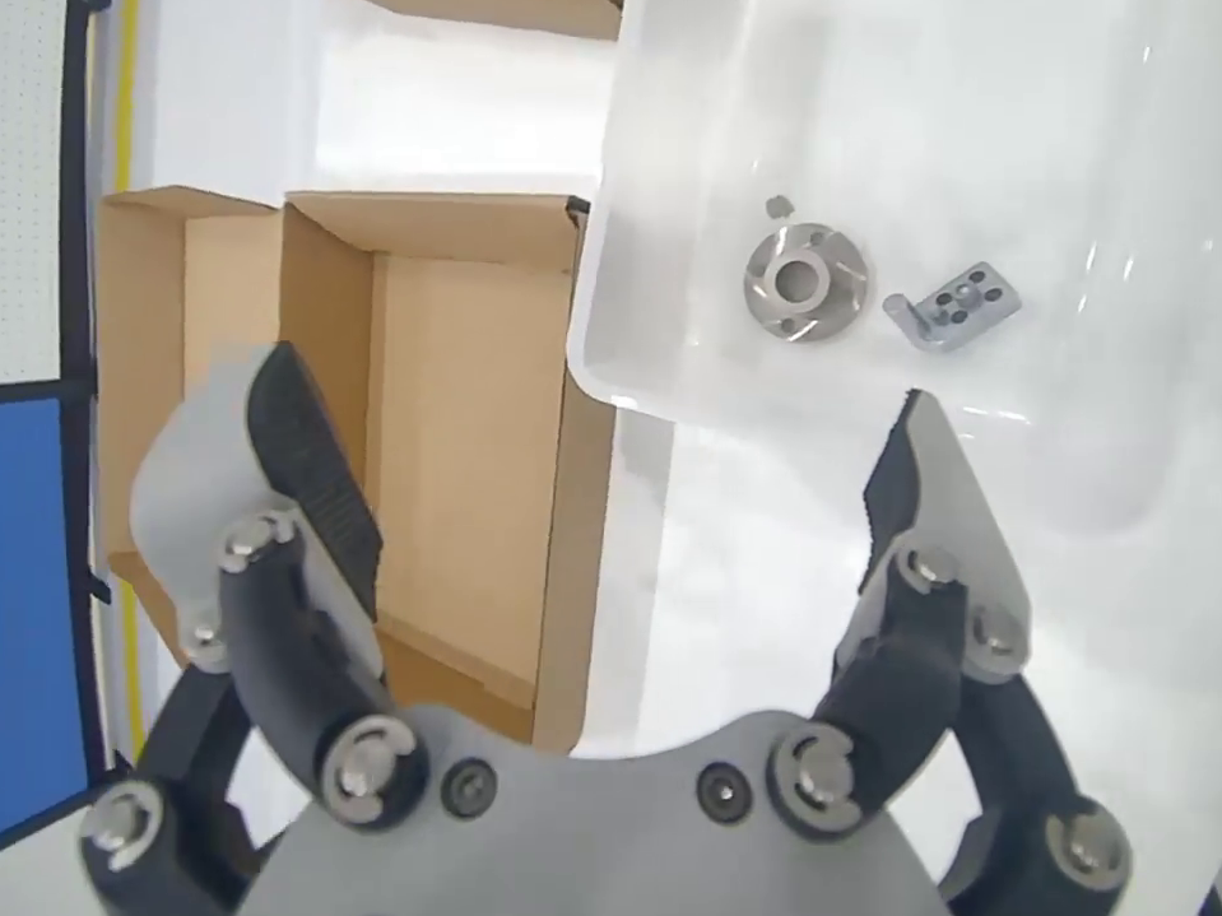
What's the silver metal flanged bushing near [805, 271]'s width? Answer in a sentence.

Side to side, the width of the silver metal flanged bushing near [805, 271] is about 0.053 m.

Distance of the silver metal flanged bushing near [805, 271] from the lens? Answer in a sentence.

The depth at the silver metal flanged bushing near [805, 271] is 0.271 m.

